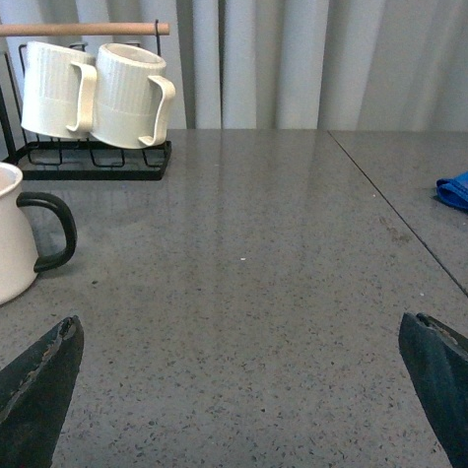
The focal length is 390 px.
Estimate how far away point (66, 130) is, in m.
0.457
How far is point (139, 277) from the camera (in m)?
0.321
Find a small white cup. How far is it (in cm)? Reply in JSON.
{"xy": [60, 76], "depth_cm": 43.0}
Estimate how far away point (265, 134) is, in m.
0.688
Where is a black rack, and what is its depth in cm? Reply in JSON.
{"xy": [53, 160], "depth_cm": 58.0}
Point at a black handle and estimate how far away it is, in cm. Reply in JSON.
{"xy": [27, 199], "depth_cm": 28.1}
